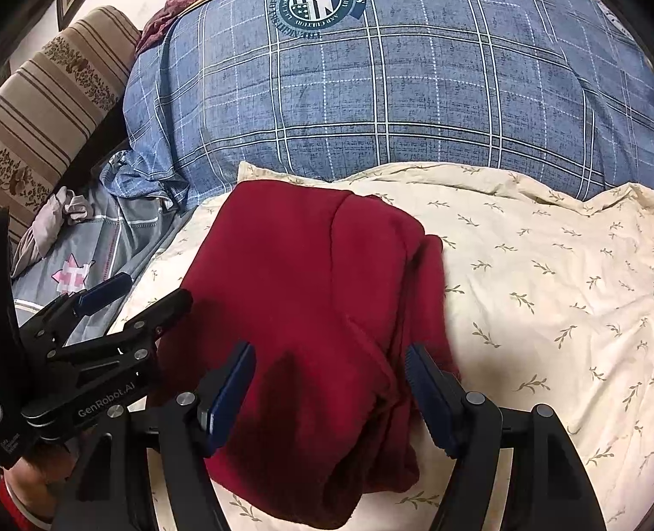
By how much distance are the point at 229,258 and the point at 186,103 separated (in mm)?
425

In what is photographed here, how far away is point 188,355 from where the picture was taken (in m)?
0.14

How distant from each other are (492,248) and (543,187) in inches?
6.62

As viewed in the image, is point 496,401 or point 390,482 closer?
point 390,482

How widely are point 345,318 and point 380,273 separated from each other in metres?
0.04

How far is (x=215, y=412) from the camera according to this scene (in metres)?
0.07

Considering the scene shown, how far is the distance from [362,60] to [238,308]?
0.35 meters

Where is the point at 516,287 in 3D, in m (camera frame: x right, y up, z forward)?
(0.159, -0.017, 0.179)

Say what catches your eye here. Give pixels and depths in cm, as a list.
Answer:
- cream leaf-print pillow (536, 283): 17.4 cm

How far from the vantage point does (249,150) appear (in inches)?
15.30

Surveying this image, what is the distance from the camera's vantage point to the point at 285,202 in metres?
0.22

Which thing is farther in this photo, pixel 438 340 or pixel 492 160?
pixel 492 160

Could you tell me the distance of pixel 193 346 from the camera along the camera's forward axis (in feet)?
0.47

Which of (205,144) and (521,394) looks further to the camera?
(205,144)

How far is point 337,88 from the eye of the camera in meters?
0.31

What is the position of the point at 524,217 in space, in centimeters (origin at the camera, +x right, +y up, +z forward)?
(23.8, 6.1, 24.9)

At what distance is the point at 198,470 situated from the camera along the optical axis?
0.142 feet

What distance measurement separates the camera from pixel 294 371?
4.84 inches
